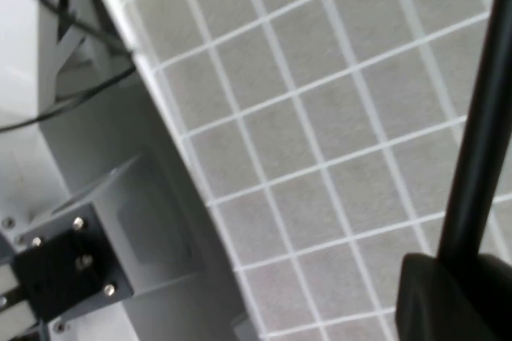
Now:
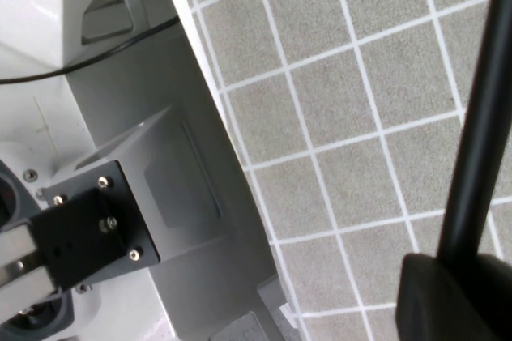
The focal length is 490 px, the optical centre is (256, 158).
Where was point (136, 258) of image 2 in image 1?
[111, 293]
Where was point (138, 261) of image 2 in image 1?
[112, 295]
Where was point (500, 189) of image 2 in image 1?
[423, 209]
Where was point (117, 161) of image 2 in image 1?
[91, 204]
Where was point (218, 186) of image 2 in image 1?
[189, 225]
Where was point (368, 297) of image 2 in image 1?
[325, 313]
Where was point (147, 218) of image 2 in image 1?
[122, 255]
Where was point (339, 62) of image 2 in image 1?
[281, 108]
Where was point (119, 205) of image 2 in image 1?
[94, 243]
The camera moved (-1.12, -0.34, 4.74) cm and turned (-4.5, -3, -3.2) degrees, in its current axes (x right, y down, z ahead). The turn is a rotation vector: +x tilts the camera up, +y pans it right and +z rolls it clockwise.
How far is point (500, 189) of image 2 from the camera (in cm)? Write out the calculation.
Same point in image 1: (423, 209)
Lens distortion: small
Without the rotation = (423, 209) rotated by (4.5, 3, 3.2) degrees = (449, 181)
Shift in x = 449 - 500 = -51 px
Pixels from centre = 449 - 256 = 193 px
Depth = (focal length * move right - pixels from centre * move ahead) / shift = (490 * (-1.12) - 193 * 4.74) / (-51) = (-548.8 - 914.82) / (-51) = -1463.62 / (-51) = 28.7 cm
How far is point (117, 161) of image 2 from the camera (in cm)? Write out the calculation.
Same point in image 1: (91, 204)
Lens distortion: small
Without the rotation = (91, 204) rotated by (4.5, 3, 3.2) degrees = (118, 157)
Shift in y = 157 - 161 = -4 px, too small to triangulate
Depth by eye ~ 37.9 cm
